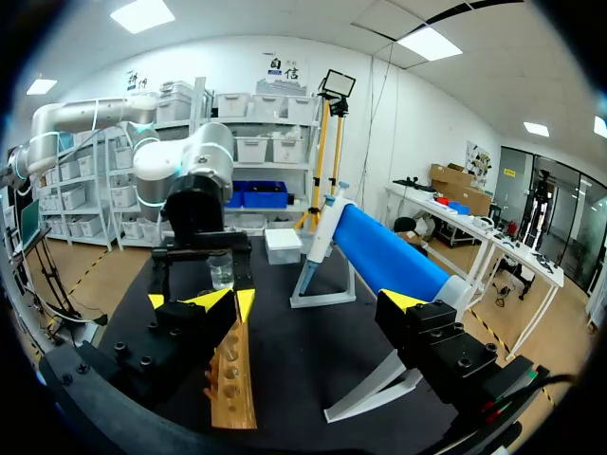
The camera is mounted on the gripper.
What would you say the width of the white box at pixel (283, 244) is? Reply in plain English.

Side to side, the width of the white box at pixel (283, 244) is about 4.1 in.

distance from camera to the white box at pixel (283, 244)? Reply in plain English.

The depth of the white box at pixel (283, 244) is 24.1 in.

